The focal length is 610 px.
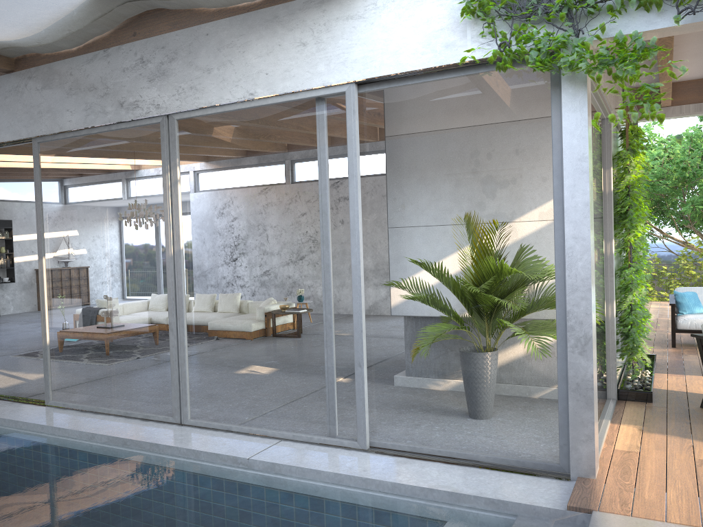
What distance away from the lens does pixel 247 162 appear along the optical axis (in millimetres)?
4943

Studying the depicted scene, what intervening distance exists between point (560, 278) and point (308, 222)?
1.89 m

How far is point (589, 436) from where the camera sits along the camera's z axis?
381 centimetres

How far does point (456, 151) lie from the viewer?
422cm

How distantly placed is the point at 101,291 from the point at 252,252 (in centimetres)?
182

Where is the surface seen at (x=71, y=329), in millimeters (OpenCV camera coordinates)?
(-2773, 648, 6020)

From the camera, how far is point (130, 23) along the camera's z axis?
548cm

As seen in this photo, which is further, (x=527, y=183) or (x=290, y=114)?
(x=290, y=114)

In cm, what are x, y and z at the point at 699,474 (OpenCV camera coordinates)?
(218, 133, 382)

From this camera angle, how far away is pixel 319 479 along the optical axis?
4188 millimetres

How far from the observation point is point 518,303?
4.07m

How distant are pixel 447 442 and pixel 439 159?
79.3 inches

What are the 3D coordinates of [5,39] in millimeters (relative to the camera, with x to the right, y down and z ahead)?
(-3141, -2037, 5532)

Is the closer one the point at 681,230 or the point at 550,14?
the point at 550,14

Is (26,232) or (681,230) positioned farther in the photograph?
(681,230)

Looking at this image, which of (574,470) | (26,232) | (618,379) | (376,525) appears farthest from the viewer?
(26,232)

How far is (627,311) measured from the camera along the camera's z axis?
562cm

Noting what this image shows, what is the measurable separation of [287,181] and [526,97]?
1.88 metres

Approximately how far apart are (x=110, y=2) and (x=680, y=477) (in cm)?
557

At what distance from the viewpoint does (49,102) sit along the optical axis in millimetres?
6001

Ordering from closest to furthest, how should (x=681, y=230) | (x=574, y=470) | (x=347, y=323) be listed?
(x=574, y=470) < (x=347, y=323) < (x=681, y=230)

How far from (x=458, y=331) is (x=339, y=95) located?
1.94 metres

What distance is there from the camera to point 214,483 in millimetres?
4176
